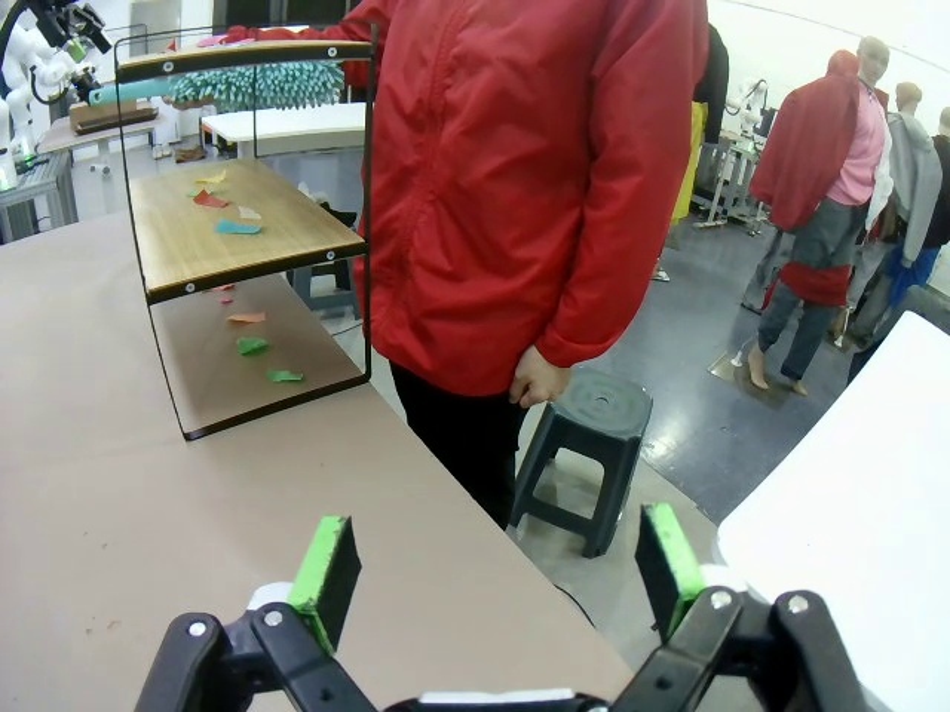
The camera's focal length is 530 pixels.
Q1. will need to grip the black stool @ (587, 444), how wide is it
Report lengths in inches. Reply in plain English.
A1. Side to side, the width of the black stool @ (587, 444) is about 10.7 inches.

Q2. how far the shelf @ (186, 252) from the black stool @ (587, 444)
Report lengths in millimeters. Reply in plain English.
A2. The distance of the shelf @ (186, 252) from the black stool @ (587, 444) is about 1031 millimeters.

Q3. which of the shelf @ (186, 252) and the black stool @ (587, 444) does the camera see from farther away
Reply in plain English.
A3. In this photo, of the shelf @ (186, 252) and the black stool @ (587, 444), the more distant one is the black stool.

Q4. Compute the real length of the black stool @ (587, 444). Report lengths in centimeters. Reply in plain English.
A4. At its longest, the black stool @ (587, 444) measures roughly 42.4 centimeters.

